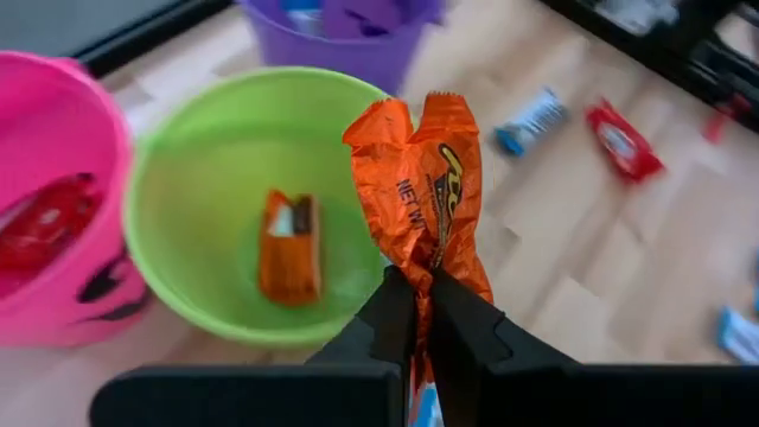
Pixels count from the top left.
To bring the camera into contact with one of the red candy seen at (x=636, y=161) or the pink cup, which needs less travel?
the pink cup
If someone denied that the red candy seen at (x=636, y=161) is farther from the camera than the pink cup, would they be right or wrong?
wrong
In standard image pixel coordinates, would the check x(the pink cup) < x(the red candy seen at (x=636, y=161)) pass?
yes
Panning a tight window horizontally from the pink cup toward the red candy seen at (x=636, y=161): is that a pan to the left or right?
right
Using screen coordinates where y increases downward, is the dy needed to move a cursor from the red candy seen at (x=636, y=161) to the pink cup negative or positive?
positive
